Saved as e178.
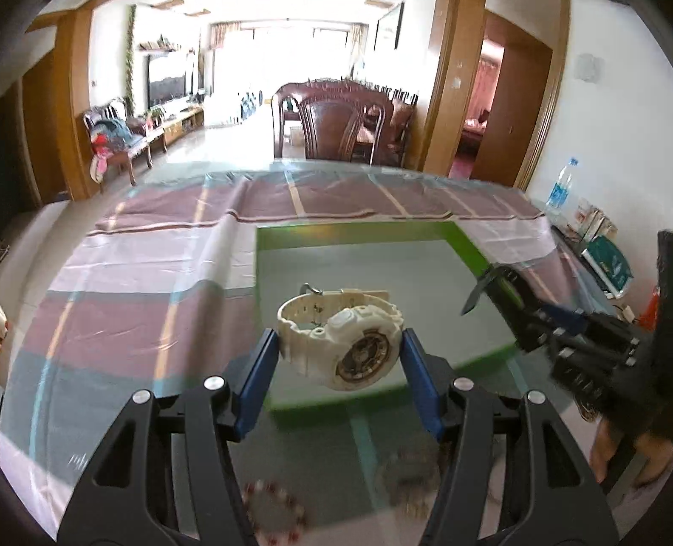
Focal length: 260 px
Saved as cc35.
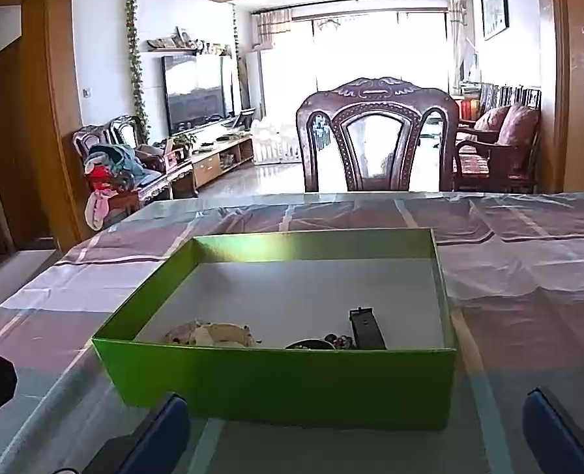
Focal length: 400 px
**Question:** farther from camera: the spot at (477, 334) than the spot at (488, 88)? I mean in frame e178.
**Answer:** no

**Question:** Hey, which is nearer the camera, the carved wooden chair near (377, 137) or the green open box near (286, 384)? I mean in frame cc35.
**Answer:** That would be the green open box.

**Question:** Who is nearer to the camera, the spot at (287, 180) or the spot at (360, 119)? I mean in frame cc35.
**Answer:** The spot at (360, 119) is in front.

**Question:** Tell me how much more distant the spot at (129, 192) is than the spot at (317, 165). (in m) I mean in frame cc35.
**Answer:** The spot at (129, 192) is farther by 1.882 meters.

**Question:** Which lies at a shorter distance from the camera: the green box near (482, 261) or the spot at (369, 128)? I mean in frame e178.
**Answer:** The green box near (482, 261).

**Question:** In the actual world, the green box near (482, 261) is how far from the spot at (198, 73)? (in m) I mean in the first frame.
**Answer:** Roughly 5.895 meters.

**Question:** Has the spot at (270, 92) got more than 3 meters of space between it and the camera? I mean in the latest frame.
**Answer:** yes

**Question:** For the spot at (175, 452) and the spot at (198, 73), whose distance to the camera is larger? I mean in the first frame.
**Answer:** The spot at (198, 73), I'd say.

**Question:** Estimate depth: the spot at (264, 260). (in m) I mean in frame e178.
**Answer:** It's 0.321 meters away.

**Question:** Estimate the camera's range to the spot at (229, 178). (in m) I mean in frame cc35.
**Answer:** Around 4.632 meters.

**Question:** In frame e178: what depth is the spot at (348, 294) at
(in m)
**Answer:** Estimated at 0.141 meters.

